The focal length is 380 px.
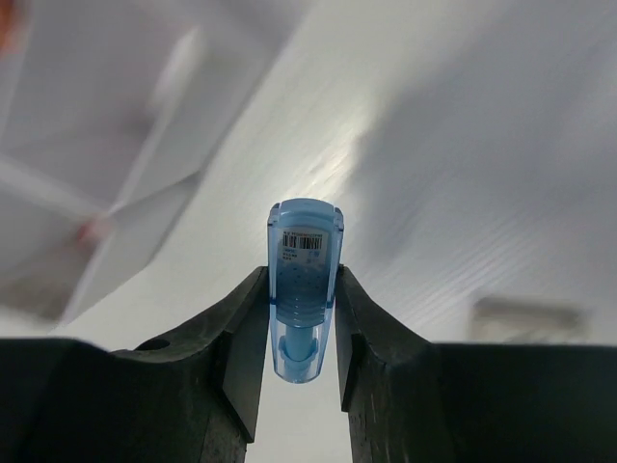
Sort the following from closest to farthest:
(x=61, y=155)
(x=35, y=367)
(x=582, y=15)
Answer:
(x=35, y=367), (x=582, y=15), (x=61, y=155)

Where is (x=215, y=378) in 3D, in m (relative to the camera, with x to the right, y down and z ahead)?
(-0.018, 0.027, 0.067)

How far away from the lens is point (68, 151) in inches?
7.37

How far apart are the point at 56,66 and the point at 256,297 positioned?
127 millimetres

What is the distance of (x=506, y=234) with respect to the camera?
0.623 feet

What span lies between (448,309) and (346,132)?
0.371 feet

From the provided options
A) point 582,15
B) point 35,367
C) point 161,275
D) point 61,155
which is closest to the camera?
point 35,367

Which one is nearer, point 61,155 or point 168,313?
point 61,155

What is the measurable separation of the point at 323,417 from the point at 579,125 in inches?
9.25

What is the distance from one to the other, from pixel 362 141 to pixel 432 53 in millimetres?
50

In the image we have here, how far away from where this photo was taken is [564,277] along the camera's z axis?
0.622 ft

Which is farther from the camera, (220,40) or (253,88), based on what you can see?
(253,88)

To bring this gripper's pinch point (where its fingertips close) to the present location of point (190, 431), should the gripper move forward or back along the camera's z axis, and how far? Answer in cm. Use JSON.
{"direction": "back", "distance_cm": 8.8}

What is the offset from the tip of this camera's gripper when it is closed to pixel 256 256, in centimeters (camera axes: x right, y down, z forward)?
(-3.1, -0.2, 8.5)

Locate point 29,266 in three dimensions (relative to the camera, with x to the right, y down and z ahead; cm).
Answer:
(-17.7, 2.3, 22.9)

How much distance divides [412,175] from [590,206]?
0.274 ft

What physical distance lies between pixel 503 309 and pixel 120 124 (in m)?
0.238

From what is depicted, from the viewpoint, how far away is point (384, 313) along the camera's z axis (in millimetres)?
98

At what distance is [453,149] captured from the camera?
0.182 m

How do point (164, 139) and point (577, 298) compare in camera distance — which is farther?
point (577, 298)

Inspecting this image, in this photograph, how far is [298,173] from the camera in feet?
0.681

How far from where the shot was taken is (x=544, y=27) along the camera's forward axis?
0.156 metres

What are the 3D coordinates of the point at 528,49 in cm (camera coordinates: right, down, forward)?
(9.1, -7.7, 16.0)

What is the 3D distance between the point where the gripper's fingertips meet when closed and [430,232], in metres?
0.085

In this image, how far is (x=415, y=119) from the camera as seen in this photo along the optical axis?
7.17 inches

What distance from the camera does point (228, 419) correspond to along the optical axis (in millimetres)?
76

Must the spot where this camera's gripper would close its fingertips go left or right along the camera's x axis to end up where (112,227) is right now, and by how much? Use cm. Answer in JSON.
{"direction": "left", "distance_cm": 9.1}
